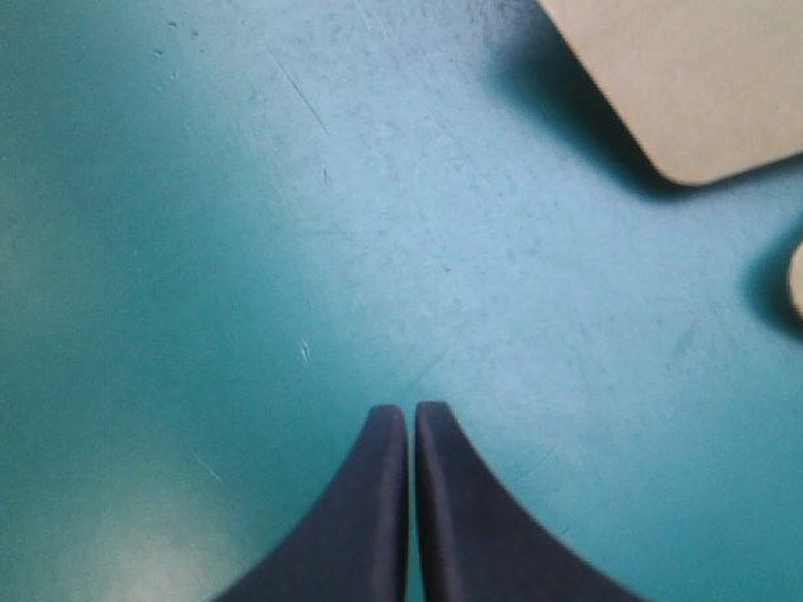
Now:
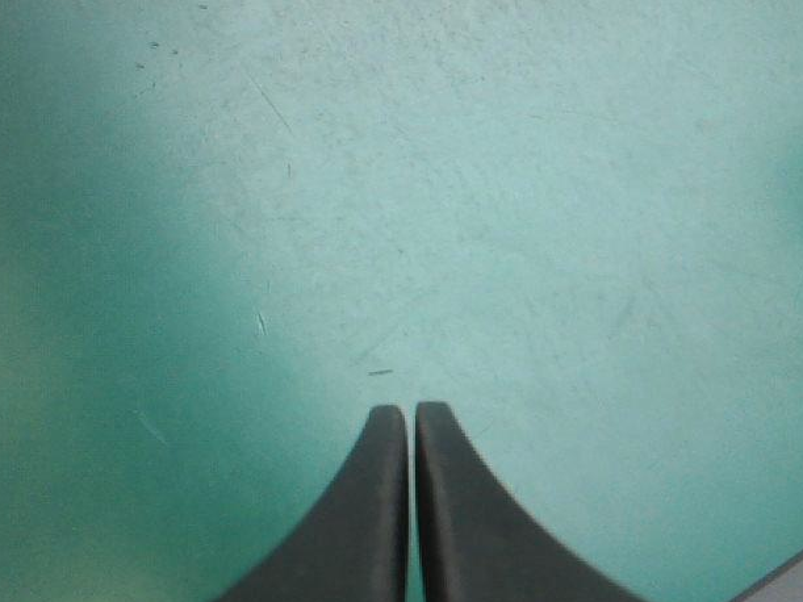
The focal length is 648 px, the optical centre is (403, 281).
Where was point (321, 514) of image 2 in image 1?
on the gripper
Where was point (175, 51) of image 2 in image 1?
[195, 33]
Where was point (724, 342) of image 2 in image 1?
[790, 372]
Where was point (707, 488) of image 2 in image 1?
[760, 526]
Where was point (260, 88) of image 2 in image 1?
[290, 78]
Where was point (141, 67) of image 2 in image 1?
[158, 53]
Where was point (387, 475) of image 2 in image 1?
on the gripper
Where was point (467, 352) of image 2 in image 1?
[517, 382]
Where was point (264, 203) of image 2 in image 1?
[300, 214]
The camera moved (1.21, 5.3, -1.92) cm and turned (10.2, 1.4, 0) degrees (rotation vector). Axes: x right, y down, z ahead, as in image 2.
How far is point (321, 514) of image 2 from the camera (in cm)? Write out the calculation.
Same point in image 1: it moves with the camera, so can't triangulate
Estimated depth ≈ 8.1 cm
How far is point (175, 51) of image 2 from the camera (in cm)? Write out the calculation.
Same point in image 1: (195, 33)
Lens distortion: small
Without the rotation = (195, 33) rotated by (-10.2, -1.4, 0) degrees = (188, 157)
Parallax in y = 157 − 51 = 106 px
Pixels from centre = 157 − 281 = -124 px
Depth = (focal length × move down − pixels from centre × move ahead) ÷ parallax = (648 × 5.3 − (-124) × (-1.92)) ÷ 106 = (3434.4 − 238.08) ÷ 106 = 3196.32 ÷ 106 = 30.2 cm
